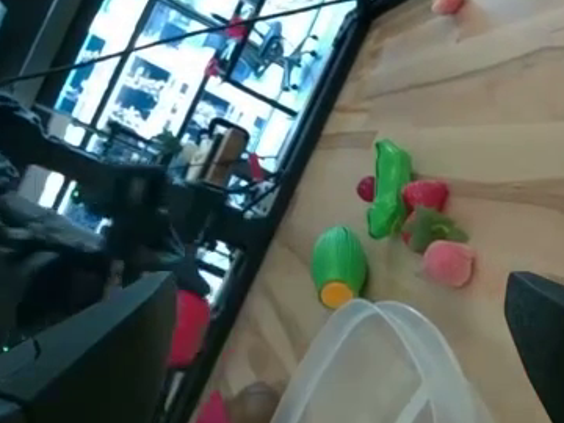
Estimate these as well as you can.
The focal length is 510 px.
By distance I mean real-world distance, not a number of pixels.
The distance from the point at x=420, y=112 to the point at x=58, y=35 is 4242 mm.
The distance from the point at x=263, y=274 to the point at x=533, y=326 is 631 mm.
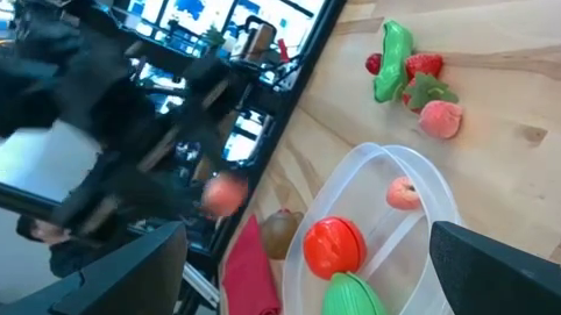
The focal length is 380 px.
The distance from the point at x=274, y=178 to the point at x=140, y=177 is 410 mm.
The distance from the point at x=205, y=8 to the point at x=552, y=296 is 4200 mm.
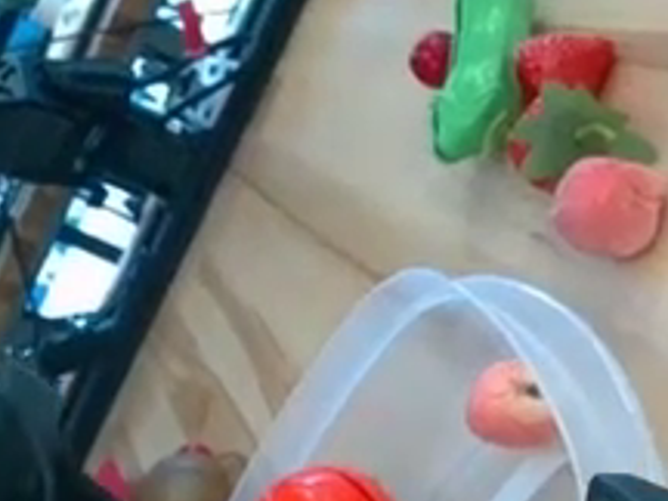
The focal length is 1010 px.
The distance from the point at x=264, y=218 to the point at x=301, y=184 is 42 mm.
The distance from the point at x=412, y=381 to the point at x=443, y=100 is 124 mm.
